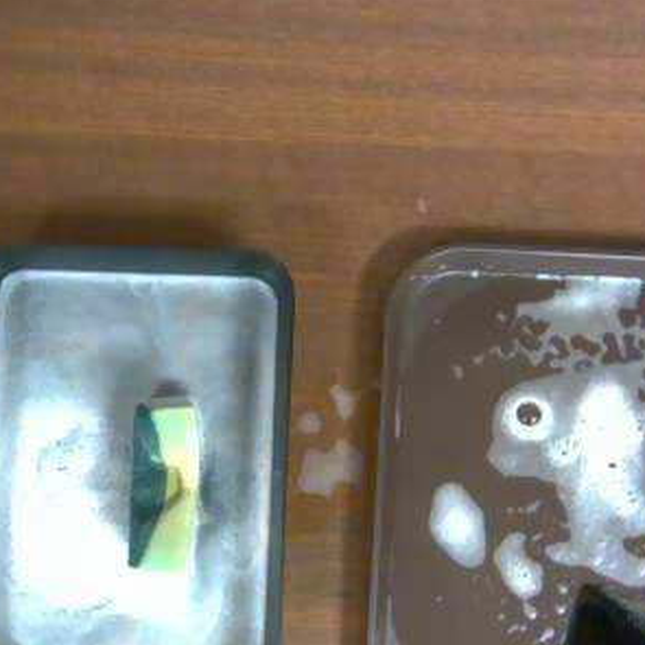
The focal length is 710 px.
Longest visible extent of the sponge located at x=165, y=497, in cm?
9.2 cm
